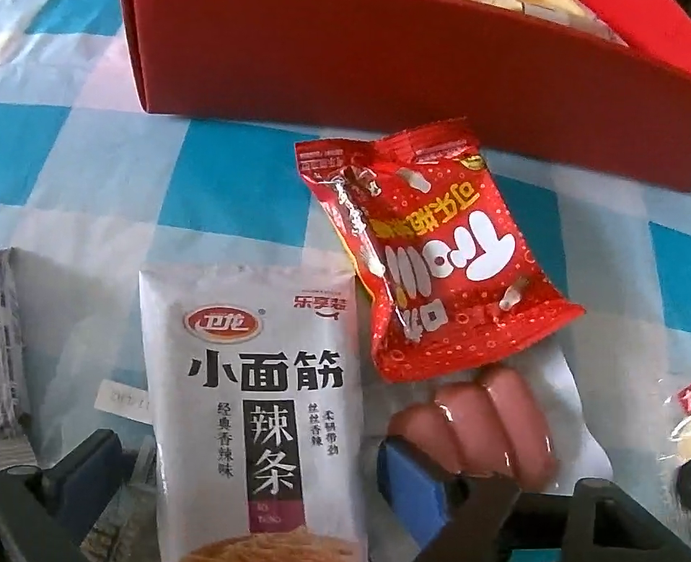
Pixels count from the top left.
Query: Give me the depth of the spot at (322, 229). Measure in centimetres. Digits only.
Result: 20
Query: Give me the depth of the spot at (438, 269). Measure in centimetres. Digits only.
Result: 18
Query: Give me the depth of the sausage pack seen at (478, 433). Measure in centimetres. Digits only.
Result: 16
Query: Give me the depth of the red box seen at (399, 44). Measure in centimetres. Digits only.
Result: 18
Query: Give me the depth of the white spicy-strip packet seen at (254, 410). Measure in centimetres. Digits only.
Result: 13
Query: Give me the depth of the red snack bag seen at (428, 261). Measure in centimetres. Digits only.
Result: 18
